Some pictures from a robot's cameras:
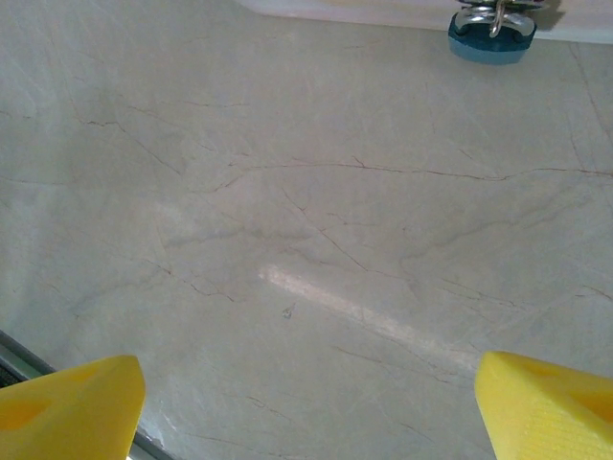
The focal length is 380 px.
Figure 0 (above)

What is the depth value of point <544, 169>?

around 15 centimeters

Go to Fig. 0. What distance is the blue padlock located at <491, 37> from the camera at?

around 10 centimeters

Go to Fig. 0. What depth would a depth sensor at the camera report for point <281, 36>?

around 18 centimeters

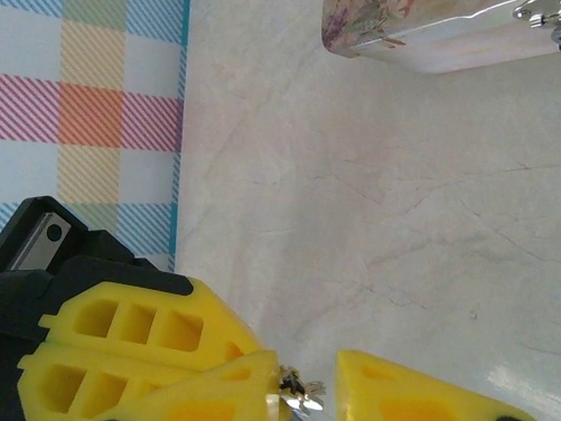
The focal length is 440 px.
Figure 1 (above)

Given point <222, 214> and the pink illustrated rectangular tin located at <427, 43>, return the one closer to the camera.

the pink illustrated rectangular tin located at <427, 43>

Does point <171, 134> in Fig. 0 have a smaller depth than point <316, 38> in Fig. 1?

yes

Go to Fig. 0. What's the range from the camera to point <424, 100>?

around 16 centimeters

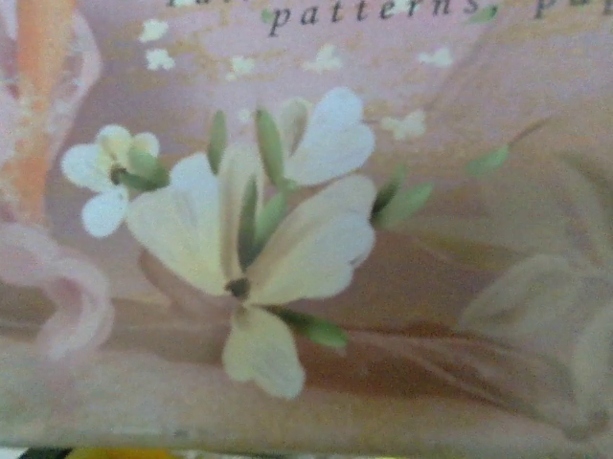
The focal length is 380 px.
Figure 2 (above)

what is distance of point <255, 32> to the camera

around 4 centimeters

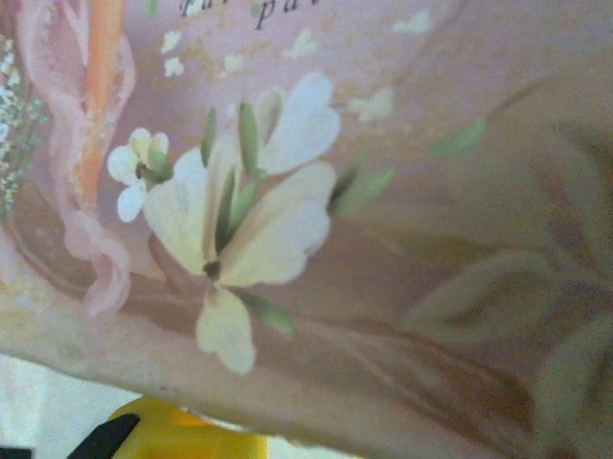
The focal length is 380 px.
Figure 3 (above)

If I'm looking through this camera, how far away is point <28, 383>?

around 33 centimeters

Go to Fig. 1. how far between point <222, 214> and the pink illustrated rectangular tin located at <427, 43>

around 39 centimeters

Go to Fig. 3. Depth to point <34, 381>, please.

around 32 centimeters

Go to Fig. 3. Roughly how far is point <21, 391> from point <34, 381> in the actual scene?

around 3 centimeters

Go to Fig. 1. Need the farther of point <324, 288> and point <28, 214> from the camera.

point <324, 288>

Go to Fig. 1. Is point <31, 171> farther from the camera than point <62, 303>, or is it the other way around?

point <31, 171>

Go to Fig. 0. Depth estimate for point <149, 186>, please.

around 24 centimeters

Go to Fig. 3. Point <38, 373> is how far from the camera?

around 32 centimeters

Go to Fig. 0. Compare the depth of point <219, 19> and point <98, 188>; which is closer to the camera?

point <219, 19>

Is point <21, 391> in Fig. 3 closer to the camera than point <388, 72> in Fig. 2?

no

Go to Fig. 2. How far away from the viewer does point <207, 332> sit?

around 4 centimeters

